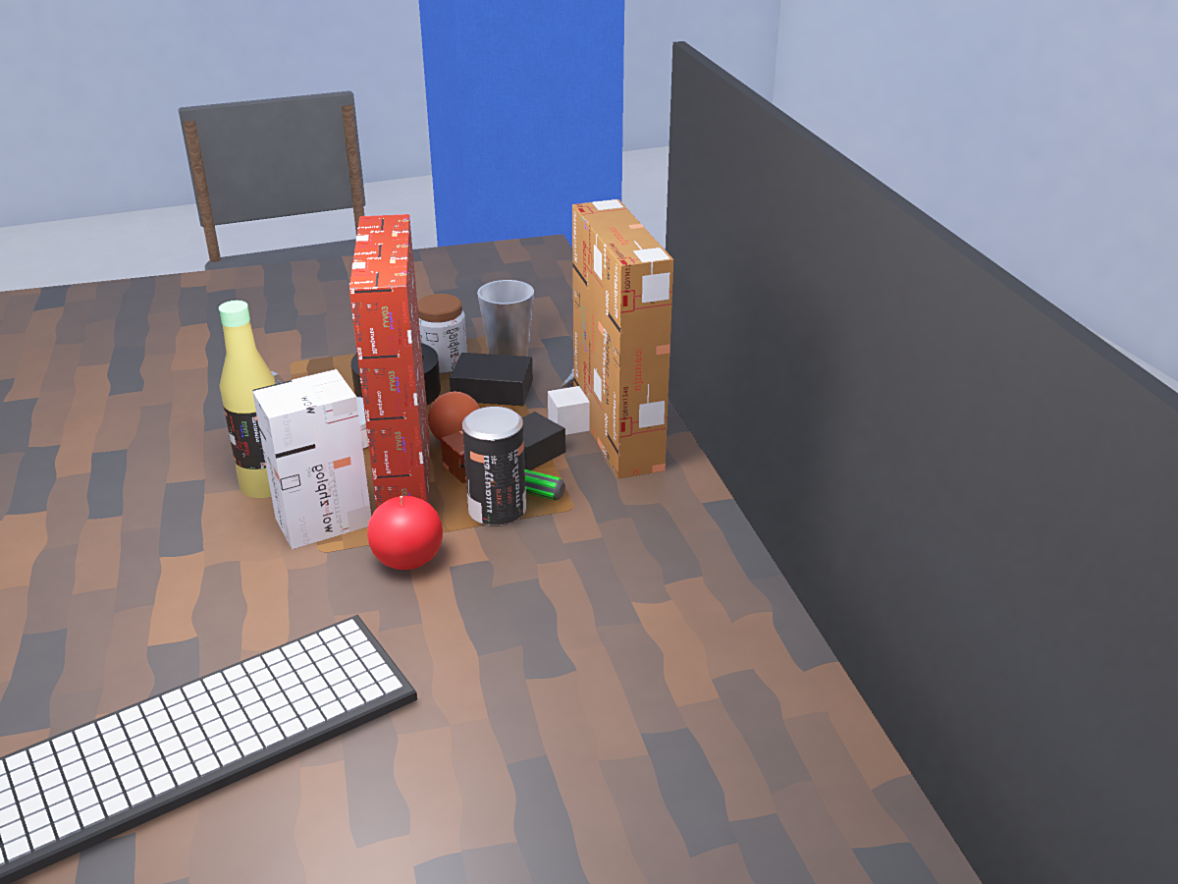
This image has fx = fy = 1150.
depth of the ball at pixel (x=450, y=414)	139 cm
the can at pixel (x=495, y=466) vs the cup at pixel (x=507, y=316) nearer	the can
the block at pixel (x=569, y=410) distance from viewpoint	144 cm
the spot at (x=592, y=420) depth	145 cm
the spot at (x=534, y=282) depth estimate	185 cm
